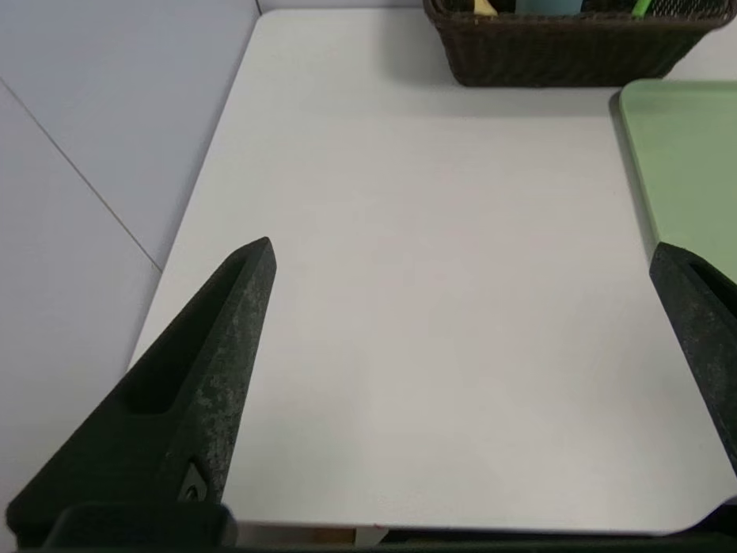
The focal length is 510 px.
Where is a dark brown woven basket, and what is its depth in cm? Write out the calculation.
Pixel: (579, 49)
Edges: (438, 35), (705, 35)
Size in the image = 705 − 438 = 267 px
Real size ≈ 24.7 cm
Depth = focal length × real size / size in the image = 510 × 24.7 / 267 = 47.2 cm
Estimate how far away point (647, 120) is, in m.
0.53
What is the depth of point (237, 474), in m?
0.34
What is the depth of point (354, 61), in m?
0.60
